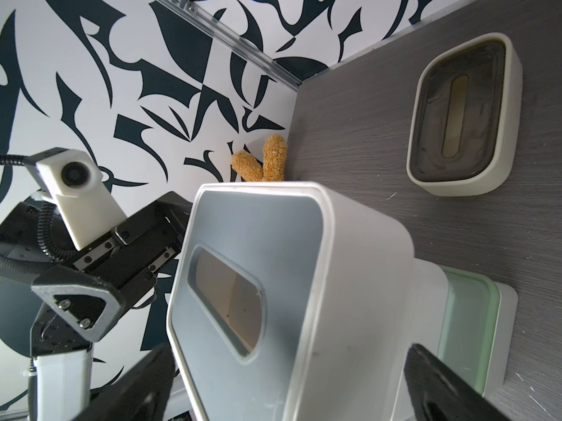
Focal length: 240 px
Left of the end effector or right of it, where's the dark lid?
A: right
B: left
A

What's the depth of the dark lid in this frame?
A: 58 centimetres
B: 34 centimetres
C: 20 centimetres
B

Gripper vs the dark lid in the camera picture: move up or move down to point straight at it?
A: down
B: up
B

